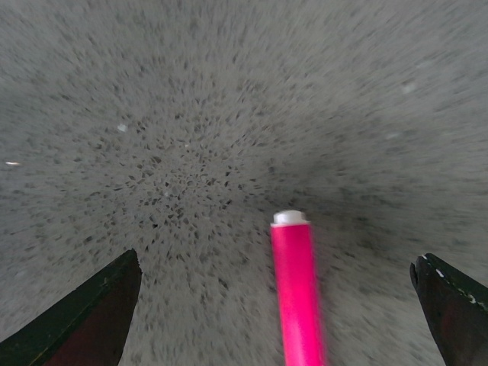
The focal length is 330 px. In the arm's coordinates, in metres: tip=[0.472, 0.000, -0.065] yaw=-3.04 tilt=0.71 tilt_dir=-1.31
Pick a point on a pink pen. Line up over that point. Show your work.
Pink pen: pixel (294, 259)
Spot straight below the gripper: (274, 262)
Offset right in the image ≈ 0.007 m
Offset up in the image ≈ 0.001 m
Image right, in the arm's axes = (cos(yaw), sin(yaw)) = (cos(-3.04), sin(-3.04)) = (-0.995, -0.101)
Image up, in the arm's axes = (-sin(yaw), cos(yaw)) = (0.101, -0.995)
Move = offset right × image right + offset up × image up = 0.007 × (-0.995, -0.101) + 0.001 × (0.101, -0.995) = (-0.007, -0.002) m
Target = tip + move = (0.472, 0.000) + (-0.007, -0.002) = (0.465, -0.002) m
Length of the move = √((-0.007)² + (-0.002)²) = 0.007 m
Already lined up (within 0.02 m)? 0.007 < 0.02, so yes
